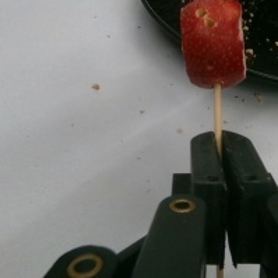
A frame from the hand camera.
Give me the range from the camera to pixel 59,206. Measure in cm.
About 14.0 cm.
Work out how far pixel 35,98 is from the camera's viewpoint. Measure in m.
About 0.177 m.
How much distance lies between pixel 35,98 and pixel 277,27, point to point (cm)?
About 16.8 cm.
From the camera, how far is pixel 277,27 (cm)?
About 20.5 cm.
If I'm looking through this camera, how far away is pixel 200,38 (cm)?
About 8.3 cm.
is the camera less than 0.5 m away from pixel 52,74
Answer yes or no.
Yes.
